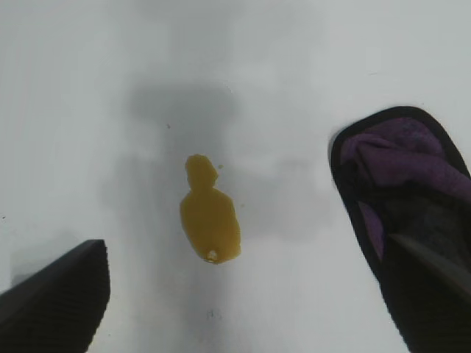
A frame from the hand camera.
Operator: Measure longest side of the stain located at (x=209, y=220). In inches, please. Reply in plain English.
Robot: The longest side of the stain located at (x=209, y=220) is approximately 3.5in.
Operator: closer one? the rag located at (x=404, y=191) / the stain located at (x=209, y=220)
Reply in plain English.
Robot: In the depth comparison of the rag located at (x=404, y=191) and the stain located at (x=209, y=220), the closer one is the rag.
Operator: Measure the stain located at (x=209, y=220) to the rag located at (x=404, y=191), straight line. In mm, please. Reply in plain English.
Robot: From the stain located at (x=209, y=220) to the rag located at (x=404, y=191) it is 140mm.
